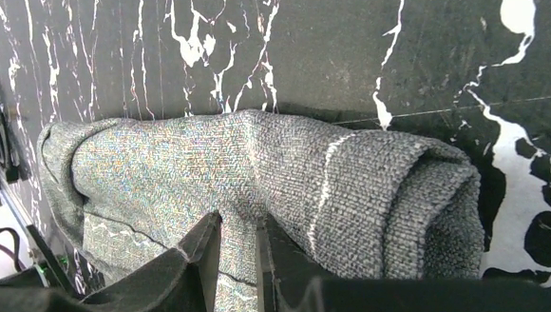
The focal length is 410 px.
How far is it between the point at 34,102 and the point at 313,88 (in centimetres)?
33.4

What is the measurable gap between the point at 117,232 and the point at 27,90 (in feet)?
0.752

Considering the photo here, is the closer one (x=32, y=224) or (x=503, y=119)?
(x=503, y=119)

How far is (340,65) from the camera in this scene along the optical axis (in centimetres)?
11.6

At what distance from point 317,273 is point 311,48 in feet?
0.217

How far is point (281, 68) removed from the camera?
133mm

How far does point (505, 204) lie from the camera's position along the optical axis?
93 millimetres

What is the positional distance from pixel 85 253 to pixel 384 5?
0.255 m

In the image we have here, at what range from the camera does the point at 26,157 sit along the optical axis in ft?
1.492

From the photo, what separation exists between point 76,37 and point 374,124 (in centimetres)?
21.5

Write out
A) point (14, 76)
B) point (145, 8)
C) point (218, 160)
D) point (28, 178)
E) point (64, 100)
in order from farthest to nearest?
1. point (28, 178)
2. point (14, 76)
3. point (64, 100)
4. point (145, 8)
5. point (218, 160)

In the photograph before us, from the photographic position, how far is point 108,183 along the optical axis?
20.6 centimetres

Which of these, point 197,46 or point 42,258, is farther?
point 42,258

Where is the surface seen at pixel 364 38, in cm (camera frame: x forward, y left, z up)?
(10.9, -2.3, 3.0)

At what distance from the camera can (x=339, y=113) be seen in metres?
0.120

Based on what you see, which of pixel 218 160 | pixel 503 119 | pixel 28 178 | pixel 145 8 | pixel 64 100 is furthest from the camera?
pixel 28 178

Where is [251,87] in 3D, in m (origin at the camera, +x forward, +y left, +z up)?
(0.146, 0.009, 0.024)

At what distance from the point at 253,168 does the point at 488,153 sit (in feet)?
0.226

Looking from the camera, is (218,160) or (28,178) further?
(28,178)

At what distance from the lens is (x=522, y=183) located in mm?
89

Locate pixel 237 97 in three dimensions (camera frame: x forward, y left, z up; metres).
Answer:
(0.152, 0.014, 0.021)

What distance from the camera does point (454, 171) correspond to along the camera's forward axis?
89mm

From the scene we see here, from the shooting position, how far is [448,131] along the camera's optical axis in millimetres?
98
